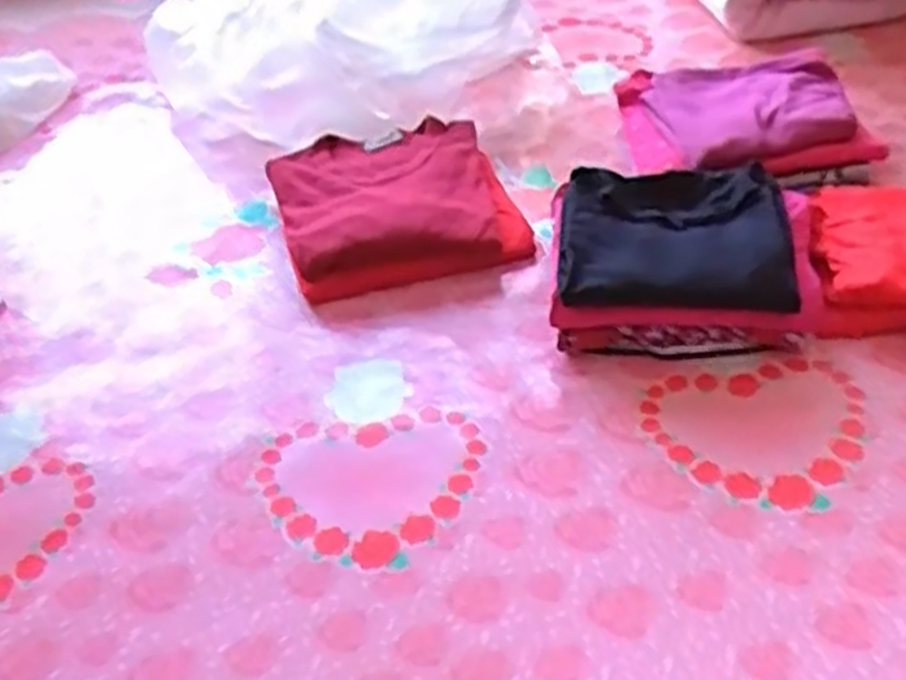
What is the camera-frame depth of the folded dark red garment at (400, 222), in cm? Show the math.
Edges: (283, 234), (503, 186)
True size across the line of sight ≈ 26.1 cm
Size in the image = √((503 − 283)² + (234 − 186)²) = 225 px
Focal length ≈ 960 px
Distance = focal length × true size / size in the image = 960 × 26.1 / 225 = 111.4 cm
